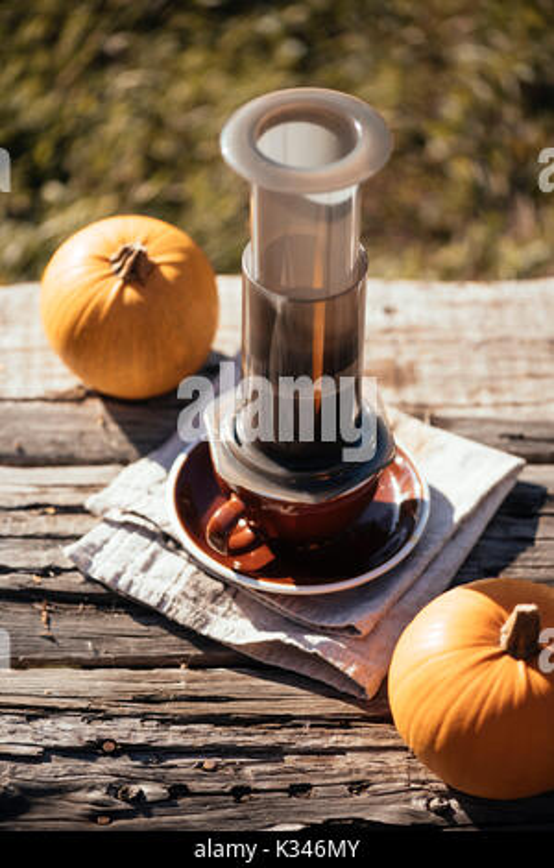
What's the distance from my viewpoint to the ceramic saucer? No need to be exact. Answer: ~92 centimeters
Could you estimate how far the orange pumpkin at (130, 305) is from the camera? No need to be exact. Answer: ~104 centimeters
Depth estimate for the cup handle, please. No need to be exact. Answer: ~90 centimeters
How far does the camera sit from the red ceramic cup? No need to be exact. Answer: ~89 centimeters
